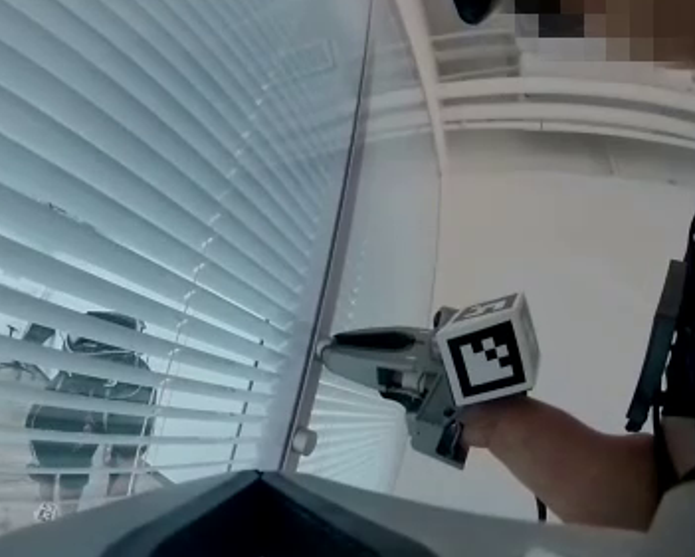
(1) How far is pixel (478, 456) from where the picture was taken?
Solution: 116.4 centimetres
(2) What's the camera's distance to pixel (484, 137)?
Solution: 201.4 centimetres
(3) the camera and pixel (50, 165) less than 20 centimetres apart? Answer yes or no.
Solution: Yes
